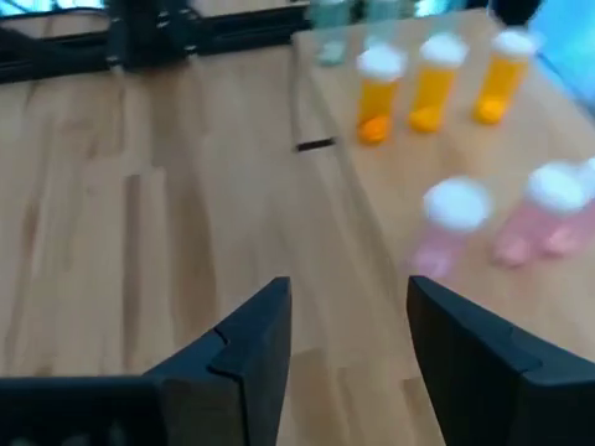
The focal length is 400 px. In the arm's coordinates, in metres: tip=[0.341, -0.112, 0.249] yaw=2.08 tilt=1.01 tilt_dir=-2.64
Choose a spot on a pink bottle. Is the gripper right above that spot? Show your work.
Pink bottle: pixel (456, 203)
Where the gripper would land: (326, 443)
Offset right in the image ≈ 0.054 m
Offset up in the image ≈ 0.068 m
Image right, in the arm's axes = (cos(yaw), sin(yaw)) = (cos(2.08), sin(2.08)) = (-0.487, 0.873)
Image up, in the arm's axes = (-sin(yaw), cos(yaw)) = (-0.873, -0.487)
Move = offset right * image right + offset up * image up = 0.054 * (-0.487, 0.873) + 0.068 * (-0.873, -0.487) = (-0.086, 0.014) m
Target = tip + move = (0.341, -0.112) + (-0.086, 0.014) = (0.255, -0.098) m
Length of the move = sqrt((-0.086)^2 + 0.014^2) = 0.087 m
Lined up (within 0.02 m)? 0.087 >= 0.02, so no
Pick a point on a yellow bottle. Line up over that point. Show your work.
Yellow bottle: pixel (443, 50)
Where the gripper would land: (326, 443)
Offset right in the image ≈ 0.069 m
Offset up in the image ≈ 0.191 m
Image right, in the arm's axes = (cos(yaw), sin(yaw)) = (cos(2.08), sin(2.08)) = (-0.487, 0.873)
Image up, in the arm's axes = (-sin(yaw), cos(yaw)) = (-0.873, -0.487)
Move = offset right * image right + offset up * image up = 0.069 * (-0.487, 0.873) + 0.191 * (-0.873, -0.487) = (-0.200, -0.033) m
Target = tip + move = (0.341, -0.112) + (-0.200, -0.033) = (0.141, -0.145) m
Length of the move = sqrt((-0.200)^2 + (-0.033)^2) = 0.203 m
Already lined up (within 0.02 m)? 0.203 >= 0.02, so no
